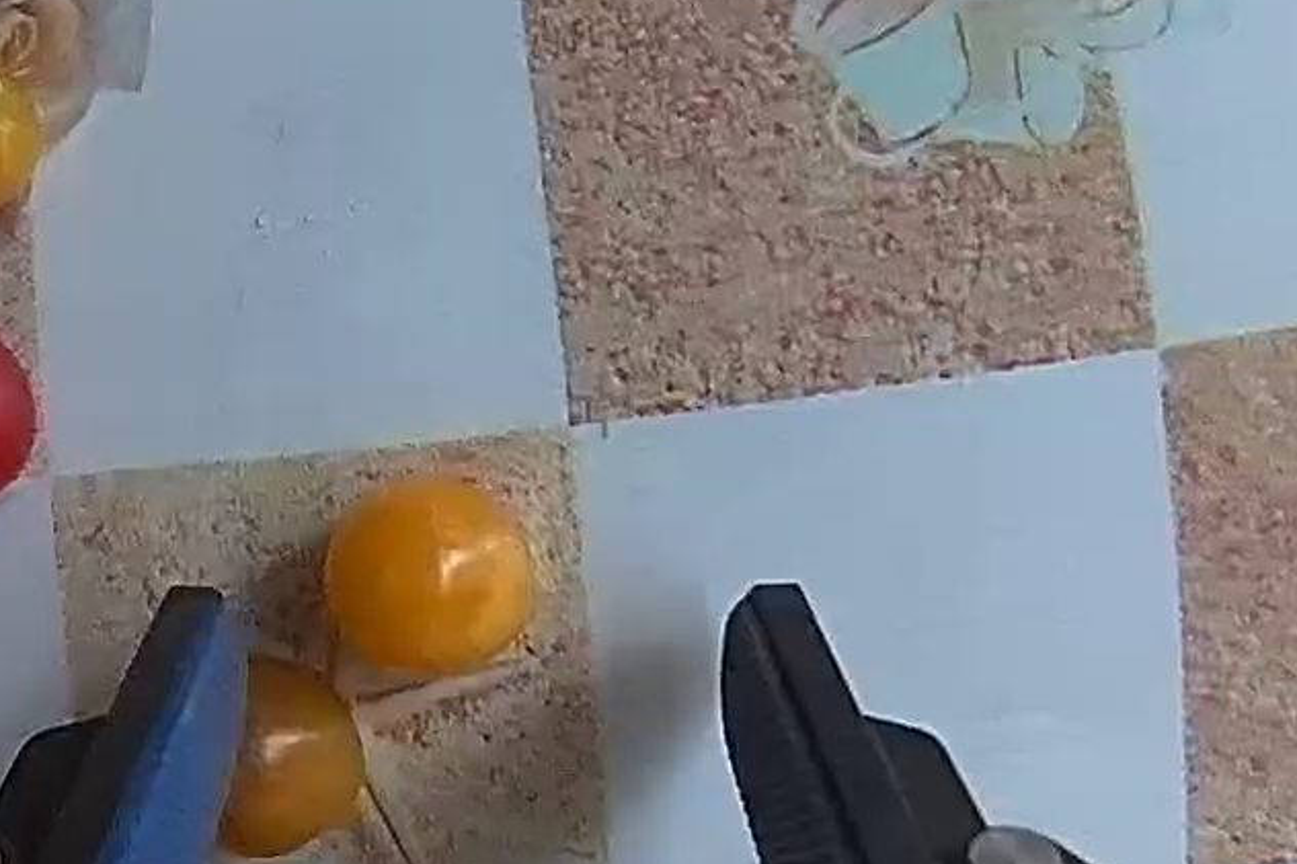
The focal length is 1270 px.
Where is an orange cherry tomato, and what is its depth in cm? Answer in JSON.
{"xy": [434, 557], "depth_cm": 12.6}
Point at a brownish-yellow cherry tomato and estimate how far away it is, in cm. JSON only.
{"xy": [298, 762], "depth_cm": 12.7}
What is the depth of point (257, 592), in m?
0.14
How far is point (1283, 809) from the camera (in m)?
0.11
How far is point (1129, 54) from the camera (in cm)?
12.7
